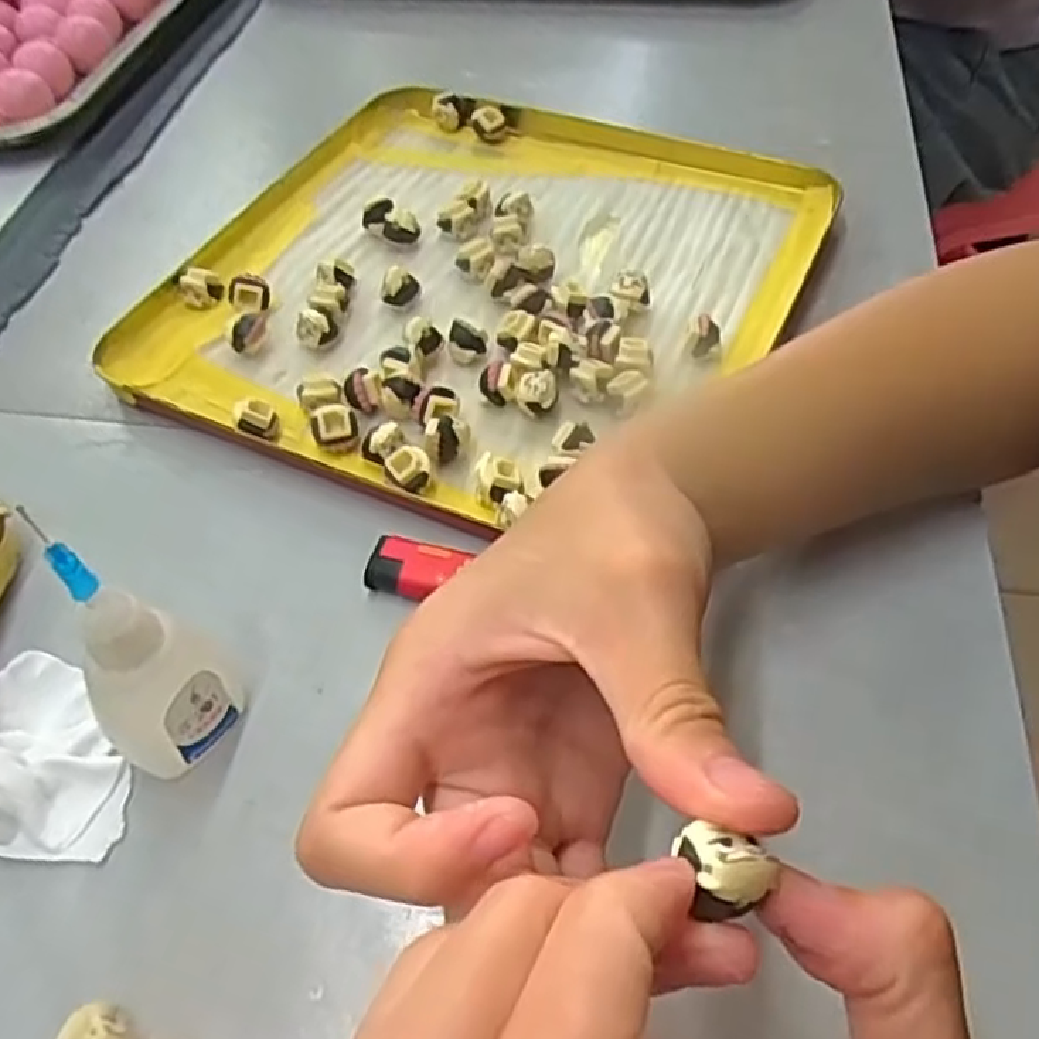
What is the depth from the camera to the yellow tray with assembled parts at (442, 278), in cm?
39.4
